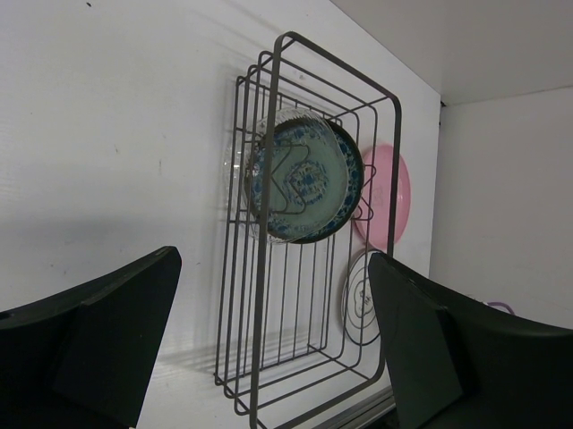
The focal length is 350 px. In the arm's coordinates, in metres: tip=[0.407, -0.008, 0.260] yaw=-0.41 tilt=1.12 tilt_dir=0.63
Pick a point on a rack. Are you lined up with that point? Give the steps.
Rack: at (287, 355)
Where the gripper would land, going straight down: (87, 235)
Error right in the picture ≈ 0.273 m
Error up in the picture ≈ -0.186 m
Picture right, in the arm's axes = (cos(yaw), sin(yaw)) = (cos(-0.41), sin(-0.41)) = (0.917, -0.399)
Picture up, in the arm's axes = (-sin(yaw), cos(yaw)) = (0.399, 0.917)
Move = error right × picture right + error up × picture up = 0.273 × (0.917, -0.399) + (-0.186) × (0.399, 0.917) = (0.176, -0.279) m
Goal = tip + move = (0.407, -0.008) + (0.176, -0.279) = (0.583, -0.287) m
Distance to move = √(0.176² + (-0.279)²) = 0.330 m
Lined up (within 0.02 m)? 0.330 ≥ 0.02, so no
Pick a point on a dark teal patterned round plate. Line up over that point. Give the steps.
Dark teal patterned round plate: at (349, 147)
Where the gripper would land, going straight down: (87, 235)
Error right in the picture ≈ 0.226 m
Error up in the picture ≈ 0.096 m
Picture right, in the arm's axes = (cos(yaw), sin(yaw)) = (cos(-0.41), sin(-0.41)) = (0.917, -0.399)
Picture up, in the arm's axes = (-sin(yaw), cos(yaw)) = (0.399, 0.917)
Move = error right × picture right + error up × picture up = 0.226 × (0.917, -0.399) + 0.096 × (0.399, 0.917) = (0.246, -0.002) m
Goal = tip + move = (0.407, -0.008) + (0.246, -0.002) = (0.653, -0.010) m
Distance to move = √(0.246² + (-0.002)²) = 0.246 m
Already lined up (within 0.02 m)? 0.246 ≥ 0.02, so no
